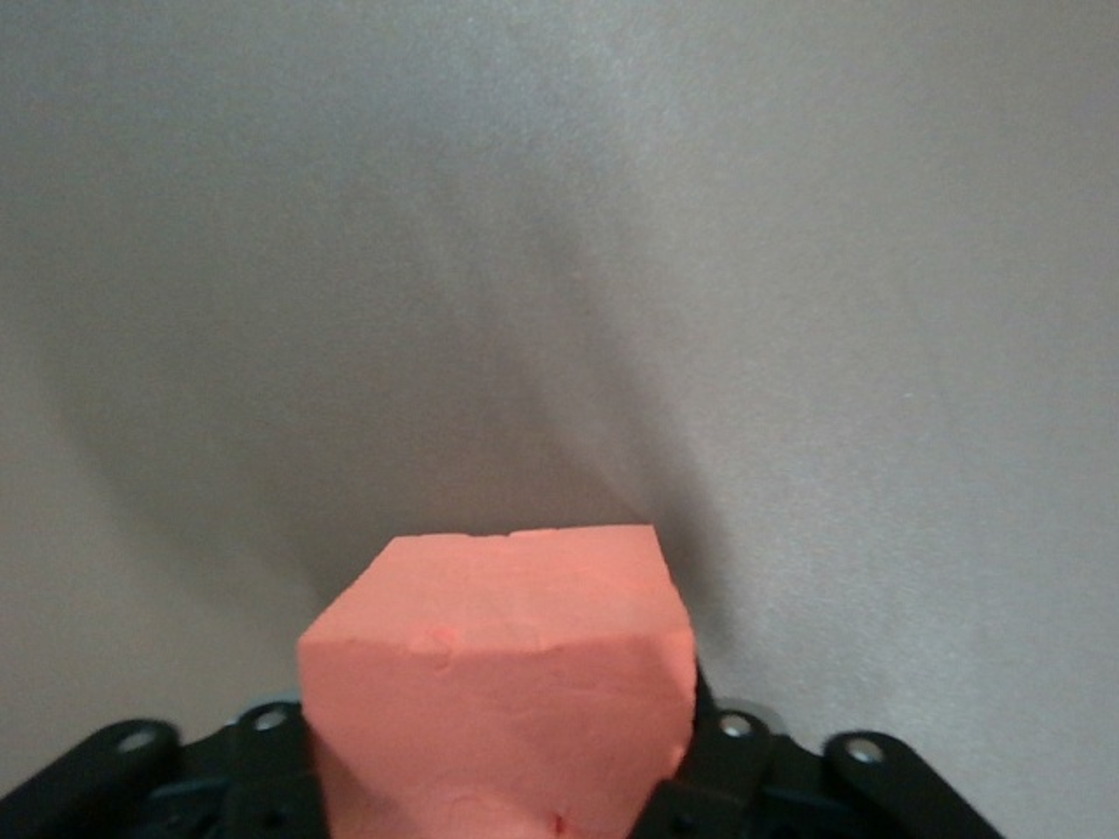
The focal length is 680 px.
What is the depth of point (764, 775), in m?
0.104
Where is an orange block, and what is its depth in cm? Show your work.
Pixel: (499, 682)
Opposite edges: (303, 697), (694, 678)
Span in the image = √((694 − 303)² + (697 − 678)²) = 391 px
True span ≈ 6.2 cm
Distance from the camera = focal length × true span ÷ span in the image = 680 × 6.2 ÷ 391 = 10.8 cm
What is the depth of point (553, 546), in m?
0.149
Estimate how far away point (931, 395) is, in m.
0.153
